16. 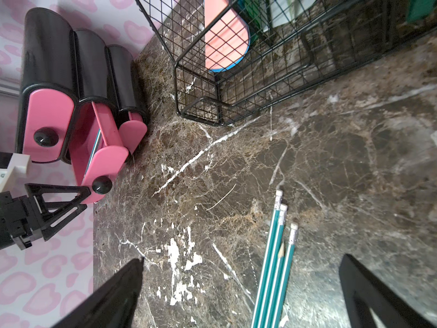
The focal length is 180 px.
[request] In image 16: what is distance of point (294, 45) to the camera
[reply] Approx. 19.3 cm
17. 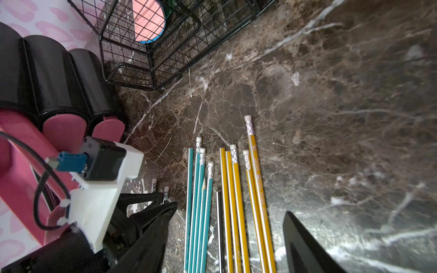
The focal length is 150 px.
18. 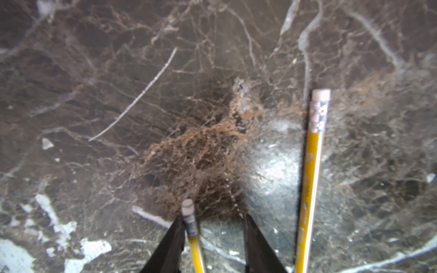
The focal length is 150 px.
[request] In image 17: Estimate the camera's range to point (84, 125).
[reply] Approx. 26.7 cm
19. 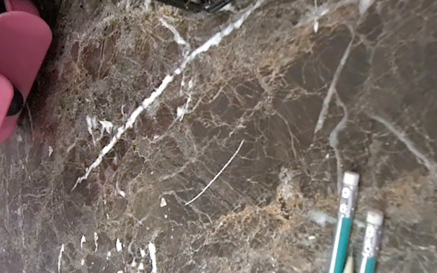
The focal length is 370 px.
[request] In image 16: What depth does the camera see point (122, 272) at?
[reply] Approx. 8.4 cm
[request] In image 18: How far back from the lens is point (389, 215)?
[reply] Approx. 9.2 cm
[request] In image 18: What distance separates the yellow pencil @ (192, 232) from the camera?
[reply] Approx. 9.5 cm
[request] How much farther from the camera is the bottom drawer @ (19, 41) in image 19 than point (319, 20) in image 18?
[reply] 30.5 cm
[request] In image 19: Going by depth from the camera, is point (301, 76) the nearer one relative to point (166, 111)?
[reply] Yes
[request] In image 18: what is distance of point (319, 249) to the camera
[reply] Approx. 9.9 cm
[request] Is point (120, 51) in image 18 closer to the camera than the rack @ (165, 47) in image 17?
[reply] Yes
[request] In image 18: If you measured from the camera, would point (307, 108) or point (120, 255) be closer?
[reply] Point (307, 108)
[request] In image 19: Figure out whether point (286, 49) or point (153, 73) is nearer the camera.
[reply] Point (286, 49)
